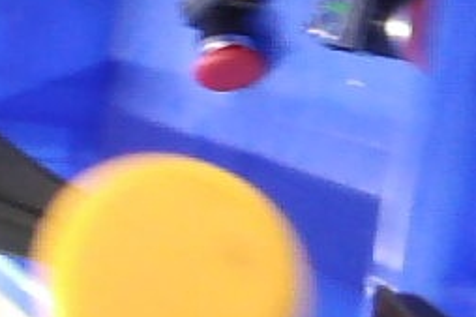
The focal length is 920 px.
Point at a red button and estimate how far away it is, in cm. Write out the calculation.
Location: (231, 66)
Edge pixels: (195, 67), (265, 67)
Size in pixels = 265 - 195 = 70 px
Actual size ≈ 3.6 cm
Depth = focal length × actual size / size in pixels = 920 × 3.6 / 70 = 47.3 cm
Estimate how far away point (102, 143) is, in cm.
62.3
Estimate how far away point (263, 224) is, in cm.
14.5
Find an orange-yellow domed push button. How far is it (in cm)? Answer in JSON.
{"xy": [169, 257], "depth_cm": 14.3}
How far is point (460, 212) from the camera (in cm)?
19.5
